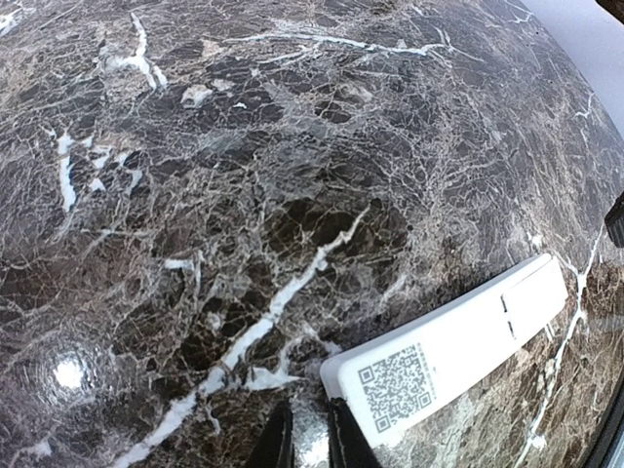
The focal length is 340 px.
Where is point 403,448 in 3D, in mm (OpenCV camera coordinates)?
(44, 93, 122)

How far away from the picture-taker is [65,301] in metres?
0.103

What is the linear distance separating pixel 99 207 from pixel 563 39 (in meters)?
0.692

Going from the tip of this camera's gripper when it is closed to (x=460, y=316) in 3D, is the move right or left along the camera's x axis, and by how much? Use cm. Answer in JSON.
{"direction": "right", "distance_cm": 6.3}

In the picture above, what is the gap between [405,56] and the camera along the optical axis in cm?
20.5

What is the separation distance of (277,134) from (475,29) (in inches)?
10.80

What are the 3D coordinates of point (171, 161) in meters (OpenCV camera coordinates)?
(-0.056, -0.031, 0.132)

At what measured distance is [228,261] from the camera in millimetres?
127

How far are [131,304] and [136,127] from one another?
78 mm

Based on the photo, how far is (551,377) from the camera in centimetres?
15.9

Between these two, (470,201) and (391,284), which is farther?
(470,201)

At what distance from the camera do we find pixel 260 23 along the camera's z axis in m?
0.175

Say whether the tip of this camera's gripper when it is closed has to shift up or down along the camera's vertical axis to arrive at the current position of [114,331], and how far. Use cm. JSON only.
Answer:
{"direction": "up", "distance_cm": 1.9}

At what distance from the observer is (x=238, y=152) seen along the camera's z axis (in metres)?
0.143

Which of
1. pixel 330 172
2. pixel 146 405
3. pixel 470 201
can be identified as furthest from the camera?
pixel 470 201

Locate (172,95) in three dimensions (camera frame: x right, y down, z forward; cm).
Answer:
(-6.3, -6.7, 14.2)

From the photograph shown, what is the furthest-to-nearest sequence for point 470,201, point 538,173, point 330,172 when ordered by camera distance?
point 538,173
point 470,201
point 330,172

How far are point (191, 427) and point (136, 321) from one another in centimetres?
4.4

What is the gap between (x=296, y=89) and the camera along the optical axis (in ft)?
0.539

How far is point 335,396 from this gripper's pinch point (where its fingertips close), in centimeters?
1.9

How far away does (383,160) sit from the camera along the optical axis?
16.6cm

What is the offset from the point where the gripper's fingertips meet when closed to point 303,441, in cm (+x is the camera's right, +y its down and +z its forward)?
(-0.2, 2.5, 2.0)

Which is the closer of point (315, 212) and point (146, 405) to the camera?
point (146, 405)

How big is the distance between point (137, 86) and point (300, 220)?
104mm

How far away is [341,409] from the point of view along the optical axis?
0.081 m

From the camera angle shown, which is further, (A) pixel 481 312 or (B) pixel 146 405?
(A) pixel 481 312

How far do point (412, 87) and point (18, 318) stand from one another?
0.244 metres
